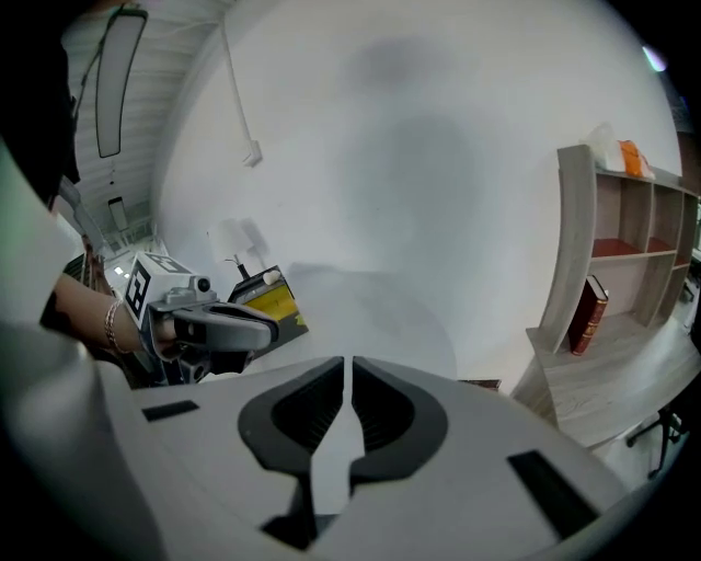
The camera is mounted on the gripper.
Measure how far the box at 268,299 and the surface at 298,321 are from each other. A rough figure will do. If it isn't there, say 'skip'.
0.22 m

